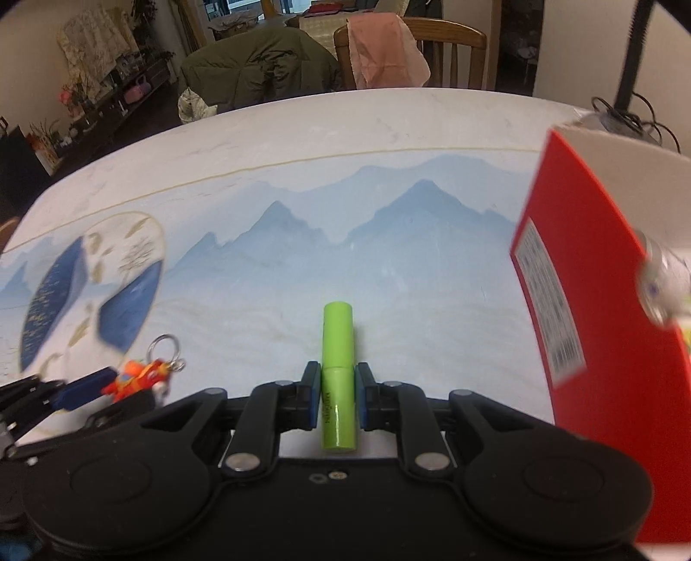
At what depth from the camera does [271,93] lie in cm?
98.5

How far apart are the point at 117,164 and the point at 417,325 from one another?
0.54 metres

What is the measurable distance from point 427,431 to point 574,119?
52.7cm

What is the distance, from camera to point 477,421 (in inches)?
2.79

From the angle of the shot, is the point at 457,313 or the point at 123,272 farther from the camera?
the point at 123,272

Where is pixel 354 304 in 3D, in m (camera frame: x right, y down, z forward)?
(0.010, 0.006, 0.219)

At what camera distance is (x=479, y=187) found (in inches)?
10.54

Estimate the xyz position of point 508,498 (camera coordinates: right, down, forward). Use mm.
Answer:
(29, 35, 42)

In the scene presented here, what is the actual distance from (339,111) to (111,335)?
37.2cm

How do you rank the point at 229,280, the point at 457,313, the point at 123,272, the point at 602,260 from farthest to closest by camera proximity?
the point at 123,272 → the point at 229,280 → the point at 457,313 → the point at 602,260

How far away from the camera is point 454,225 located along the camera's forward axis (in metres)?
0.25

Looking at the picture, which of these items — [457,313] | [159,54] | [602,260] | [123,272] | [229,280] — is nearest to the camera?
[602,260]

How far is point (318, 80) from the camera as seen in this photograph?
0.88 metres

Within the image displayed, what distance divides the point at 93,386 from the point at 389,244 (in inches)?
9.77

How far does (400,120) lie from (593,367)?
1.113 ft

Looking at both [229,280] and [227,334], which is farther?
[229,280]

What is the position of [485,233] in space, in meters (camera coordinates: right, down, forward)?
(0.117, -0.049, 0.238)

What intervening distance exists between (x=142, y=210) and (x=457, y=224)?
0.34m

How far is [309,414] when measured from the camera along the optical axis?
0.10 meters

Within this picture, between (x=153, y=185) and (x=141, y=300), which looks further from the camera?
(x=153, y=185)

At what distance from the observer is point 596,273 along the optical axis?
0.382 feet

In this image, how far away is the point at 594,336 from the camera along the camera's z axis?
12.0 cm

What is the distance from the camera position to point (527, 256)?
190 mm
